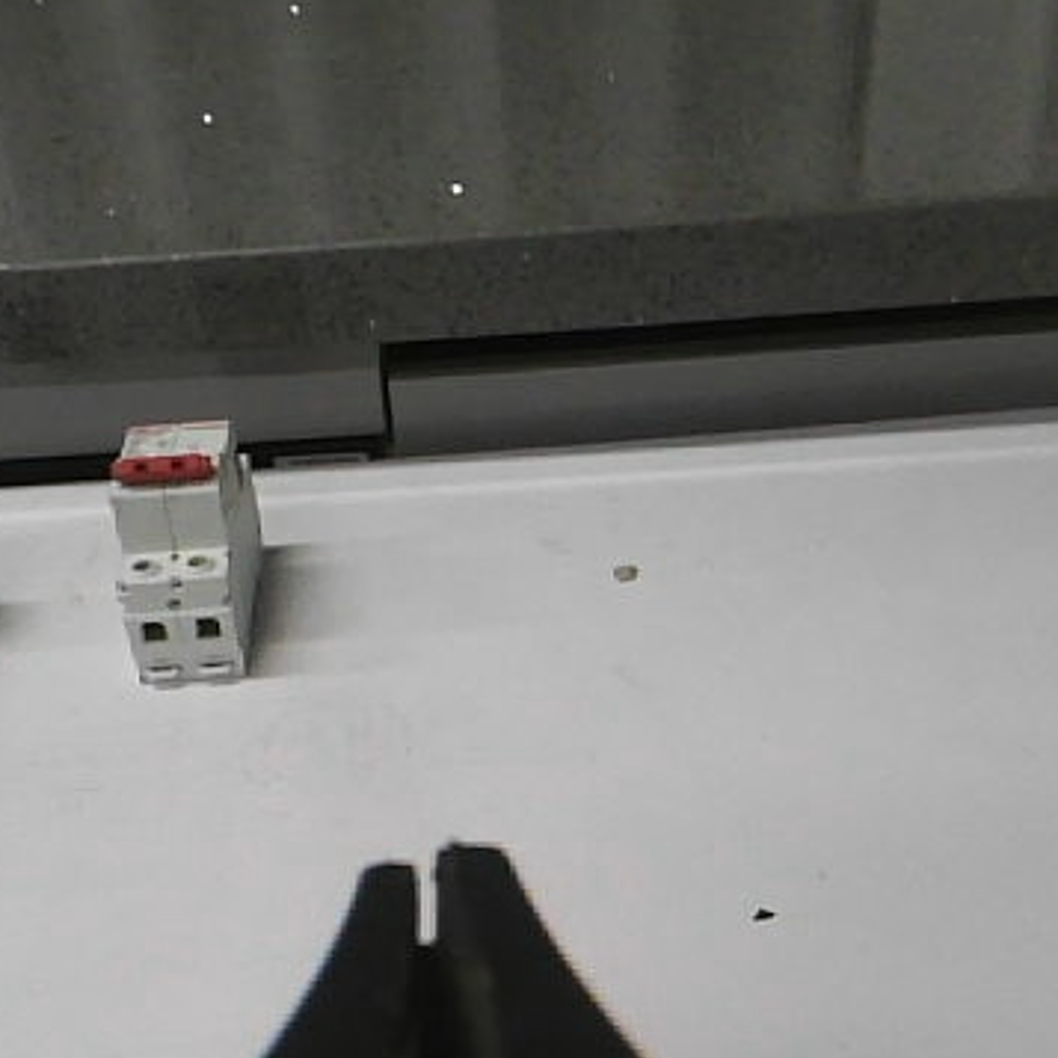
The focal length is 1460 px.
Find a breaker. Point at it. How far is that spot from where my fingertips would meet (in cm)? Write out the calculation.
Where the fingertips would meet: at (457, 970), depth: about 11.7 cm
Breaker: at (182, 493), depth: about 45.8 cm
Ahead = object depth - fingertip depth = 45.8 - 11.7 = 34.1 cm
Right of the fingertips: about -7.8 cm
Down from the fingertips: about -5.6 cm
Distance = sqrt(ahead^2 + right^2 + down^2) = sqrt(34.1^2 + (-7.8)^2 + (-5.6)^2) = 35.4 cm
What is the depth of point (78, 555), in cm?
55.3
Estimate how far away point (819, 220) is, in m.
0.520
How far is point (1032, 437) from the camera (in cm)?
56.6
